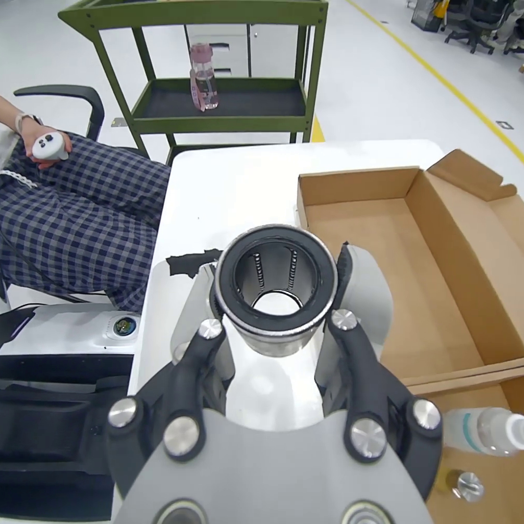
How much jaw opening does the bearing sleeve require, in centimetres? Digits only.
5.2
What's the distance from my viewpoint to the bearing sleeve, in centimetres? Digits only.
9.7
